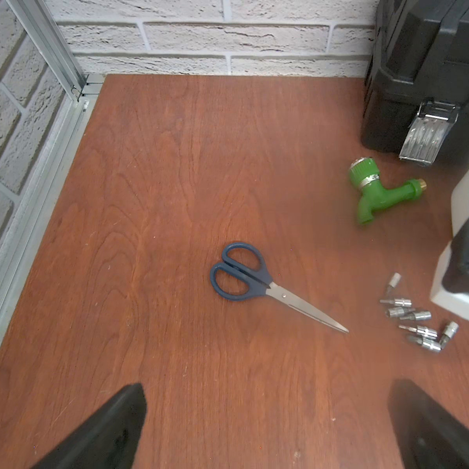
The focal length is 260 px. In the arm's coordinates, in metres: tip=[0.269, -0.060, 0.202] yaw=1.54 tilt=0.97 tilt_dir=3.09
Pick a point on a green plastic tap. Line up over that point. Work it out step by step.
Green plastic tap: at (375, 190)
Where the gripper would land: (263, 392)
Error right in the image ~ 0.144 m
Error up in the image ~ 0.220 m
Image right, in the arm's axes = (cos(yaw), sin(yaw)) = (cos(1.54), sin(1.54)) = (0.031, 1.000)
Image up, in the arm's axes = (-sin(yaw), cos(yaw)) = (-1.000, 0.031)
Move = error right * image right + error up * image up = 0.144 * (0.031, 1.000) + 0.220 * (-1.000, 0.031) = (-0.216, 0.151) m
Goal = tip + move = (0.269, -0.060) + (-0.216, 0.151) = (0.053, 0.091) m
Length of the move = sqrt((-0.216)**2 + 0.151**2) = 0.264 m
Lined up to begin with (within 0.02 m)? 0.264 >= 0.02, so no
